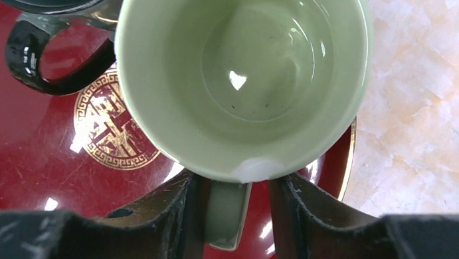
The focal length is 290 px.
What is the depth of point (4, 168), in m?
0.21
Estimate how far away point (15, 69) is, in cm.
11.7
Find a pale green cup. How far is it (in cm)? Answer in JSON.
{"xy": [244, 40], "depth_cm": 15.3}
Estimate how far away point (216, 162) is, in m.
0.10
